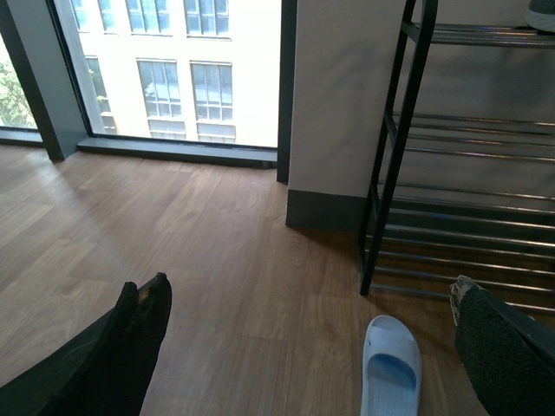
the spot at pixel (236, 184) z-depth (millimeters):
1162
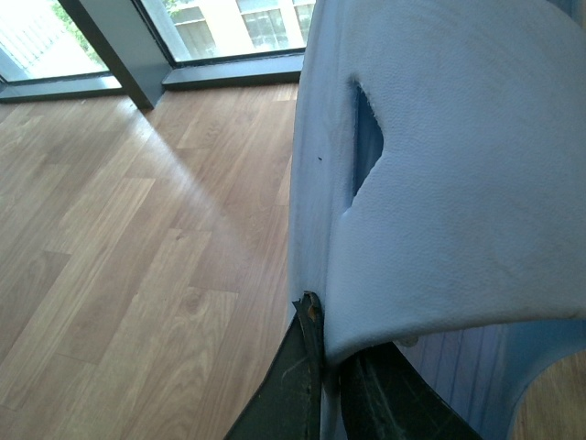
the floor at (120, 258) z-depth (millimeters):
839
